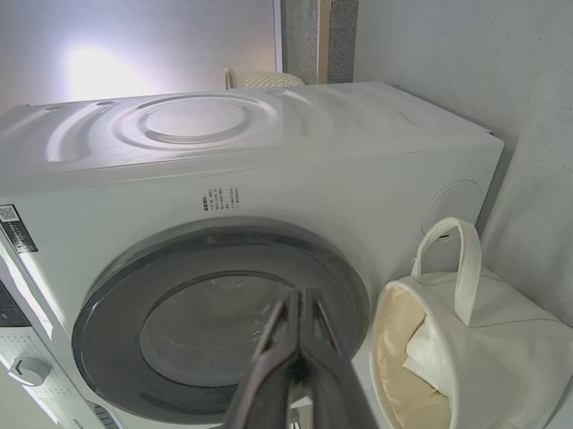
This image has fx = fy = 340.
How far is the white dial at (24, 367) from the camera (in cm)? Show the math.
True size: about 5.2 cm
Edges: (13, 361), (44, 379)
Size in pixels = sqrt((44 - 13)^2 + (379 - 361)^2) = 36 px
Distance = focal length * true size / size in pixels = 340 * 5.2 / 36 = 49.1 cm
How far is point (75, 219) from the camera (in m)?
0.420
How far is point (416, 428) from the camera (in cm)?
60.3
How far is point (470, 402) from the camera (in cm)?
41.8
